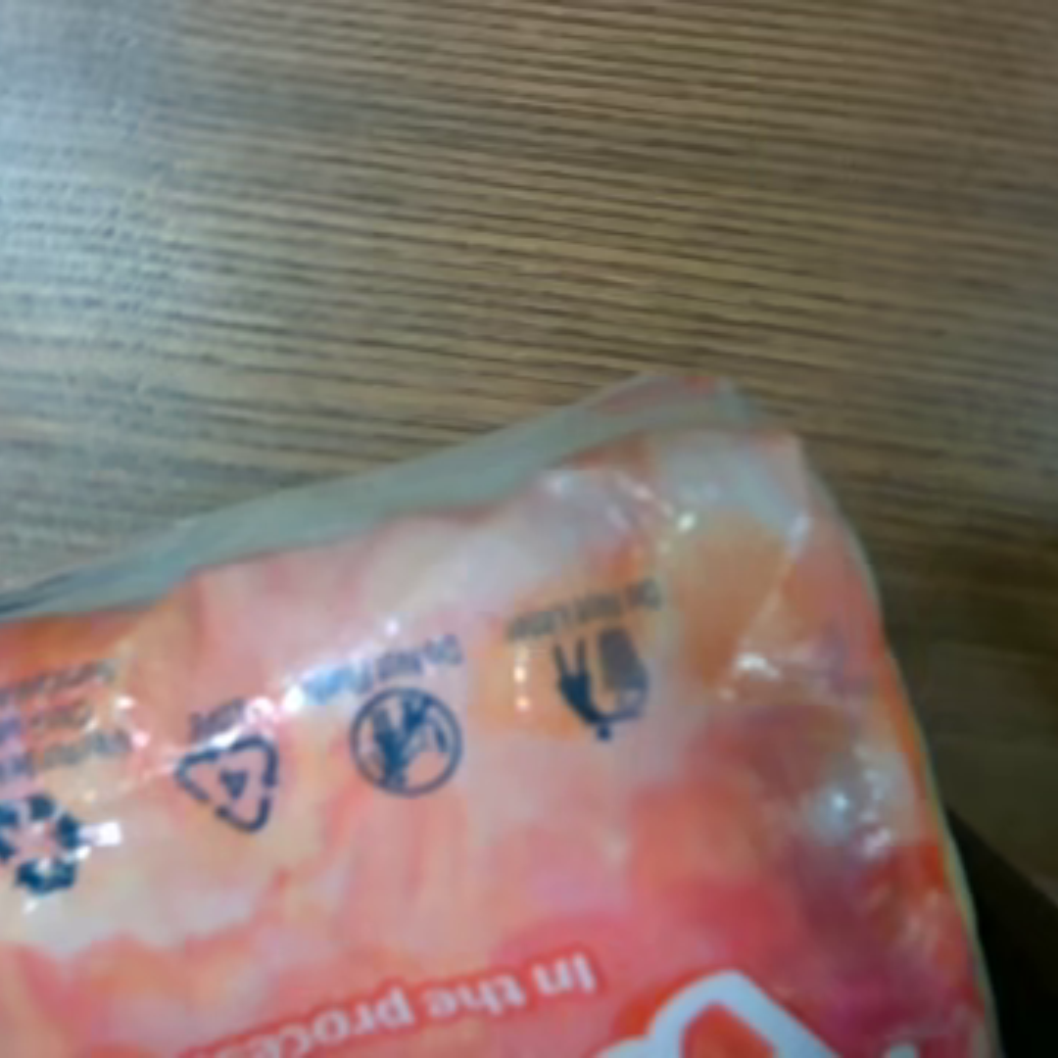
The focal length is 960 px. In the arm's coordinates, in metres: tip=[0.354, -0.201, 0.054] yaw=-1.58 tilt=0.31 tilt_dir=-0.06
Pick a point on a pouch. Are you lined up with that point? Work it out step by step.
Pouch: pixel (415, 768)
Spot straight below the gripper: (552, 678)
Gap right in the picture ≈ -0.008 m
Gap up in the picture ≈ 0.025 m, after correcting for the viewing angle (in raw pixels, the point is below the landing spot)
Picture right, in the arm's axes = (cos(yaw), sin(yaw)) = (cos(-1.58), sin(-1.58)) = (-0.009, -1.000)
Picture up, in the arm's axes = (-sin(yaw), cos(yaw)) = (1.000, -0.009)
Move = gap right * picture right + gap up * picture up = -0.008 * (-0.009, -1.000) + 0.025 * (1.000, -0.009) = (0.025, 0.008) m
New position = tip + move = (0.354, -0.201) + (0.025, 0.008) = (0.379, -0.193) m
Distance to move = sqrt(0.025^2 + 0.008^2) = 0.026 m
Lined up (within 0.02 m)? 0.026 >= 0.02, so no
